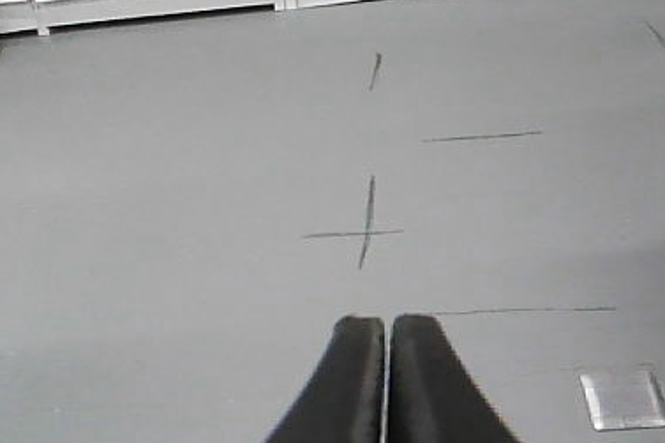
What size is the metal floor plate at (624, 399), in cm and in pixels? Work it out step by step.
True span ≈ 11.8 cm
Opposite edges: (586, 404), (662, 396)
Span in pixels = √((662 - 586)² + (404 - 396)²) = 76 px
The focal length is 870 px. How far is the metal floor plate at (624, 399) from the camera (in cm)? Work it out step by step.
Depth = focal length × true span / span in pixels = 870 × 11.8 / 76 = 135.1 cm
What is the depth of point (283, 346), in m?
1.583
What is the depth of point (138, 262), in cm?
188.1
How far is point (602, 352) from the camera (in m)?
1.479
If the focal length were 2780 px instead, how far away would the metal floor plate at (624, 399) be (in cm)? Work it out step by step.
Depth = focal length × true span / span in pixels = 2780 × 11.8 / 76 = 431.6 cm
